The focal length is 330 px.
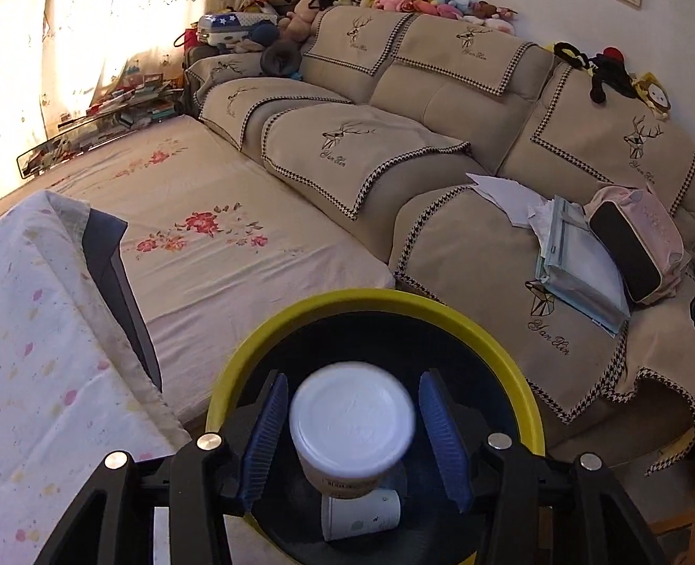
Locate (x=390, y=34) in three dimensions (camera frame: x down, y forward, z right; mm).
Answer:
(-1220, 1241, 205)

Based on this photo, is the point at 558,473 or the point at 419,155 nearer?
the point at 558,473

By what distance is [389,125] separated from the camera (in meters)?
1.034

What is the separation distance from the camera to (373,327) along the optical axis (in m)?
0.265

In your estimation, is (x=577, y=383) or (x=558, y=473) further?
(x=577, y=383)

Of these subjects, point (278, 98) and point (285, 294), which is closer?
point (285, 294)

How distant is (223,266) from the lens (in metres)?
0.902

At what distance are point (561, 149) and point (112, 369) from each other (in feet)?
4.067

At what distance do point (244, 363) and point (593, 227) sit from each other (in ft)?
2.821

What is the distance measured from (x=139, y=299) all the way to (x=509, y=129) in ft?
4.448

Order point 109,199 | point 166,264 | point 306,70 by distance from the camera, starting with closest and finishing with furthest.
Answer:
point 166,264 → point 109,199 → point 306,70

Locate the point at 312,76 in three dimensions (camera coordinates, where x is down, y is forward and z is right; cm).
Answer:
(-119.3, 160.3, -20.4)

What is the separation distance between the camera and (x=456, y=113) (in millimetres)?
1112

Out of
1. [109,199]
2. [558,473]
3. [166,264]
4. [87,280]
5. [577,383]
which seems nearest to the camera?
[558,473]

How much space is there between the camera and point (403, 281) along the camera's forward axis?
872 mm

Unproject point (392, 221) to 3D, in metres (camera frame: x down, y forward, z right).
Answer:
(-0.164, 0.862, 0.122)

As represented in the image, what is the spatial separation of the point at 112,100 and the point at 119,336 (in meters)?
2.326

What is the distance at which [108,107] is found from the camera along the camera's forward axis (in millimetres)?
1505

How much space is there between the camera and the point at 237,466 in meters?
0.068

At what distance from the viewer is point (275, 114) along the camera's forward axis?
1.163 metres

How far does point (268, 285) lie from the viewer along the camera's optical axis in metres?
0.870

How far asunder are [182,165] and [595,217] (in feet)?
5.244

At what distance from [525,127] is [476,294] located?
29.91 inches
